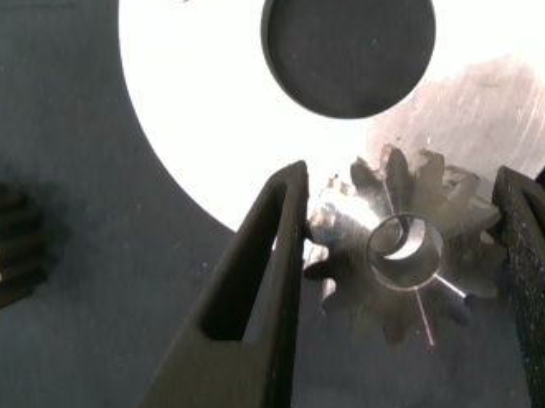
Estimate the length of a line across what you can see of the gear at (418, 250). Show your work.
Actual span ~ 4.1 cm
Edges: (321, 201), (495, 289)
Span in the image = sqrt((495 - 321)**2 + (289 - 201)**2) = 195 px
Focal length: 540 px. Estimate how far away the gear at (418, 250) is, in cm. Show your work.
Distance = focal length * actual span / span in the image = 540 * 4.1 / 195 = 11.4 cm
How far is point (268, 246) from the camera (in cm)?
9.8
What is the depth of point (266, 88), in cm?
15.7
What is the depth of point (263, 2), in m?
0.15
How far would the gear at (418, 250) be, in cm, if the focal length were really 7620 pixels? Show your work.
Distance = focal length * actual span / span in the image = 7620 * 4.1 / 195 = 160.2 cm
